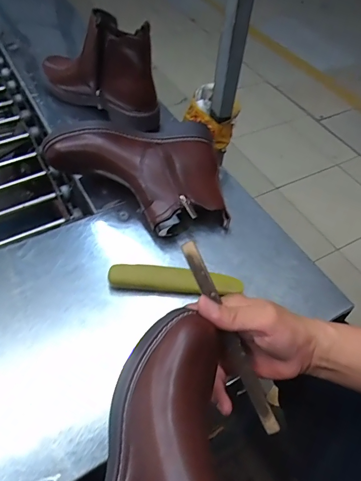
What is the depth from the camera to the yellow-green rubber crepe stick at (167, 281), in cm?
46.1
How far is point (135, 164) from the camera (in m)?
0.48
